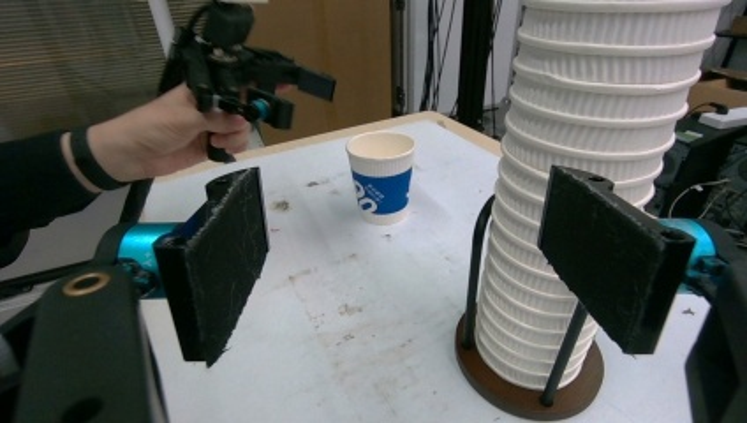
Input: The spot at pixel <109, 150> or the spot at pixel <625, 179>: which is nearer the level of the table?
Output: The spot at pixel <109, 150>
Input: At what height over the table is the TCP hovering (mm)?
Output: Approximately 192 mm
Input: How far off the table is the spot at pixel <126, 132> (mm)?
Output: Approximately 149 mm
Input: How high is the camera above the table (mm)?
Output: Approximately 260 mm
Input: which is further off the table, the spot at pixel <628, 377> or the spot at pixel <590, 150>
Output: The spot at pixel <590, 150>
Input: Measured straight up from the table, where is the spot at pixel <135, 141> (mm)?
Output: Approximately 141 mm
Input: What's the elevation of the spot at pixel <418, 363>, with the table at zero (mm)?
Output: Approximately 0 mm
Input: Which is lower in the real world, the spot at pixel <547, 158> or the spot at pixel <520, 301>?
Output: The spot at pixel <520, 301>
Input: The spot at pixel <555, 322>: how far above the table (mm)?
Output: Approximately 81 mm
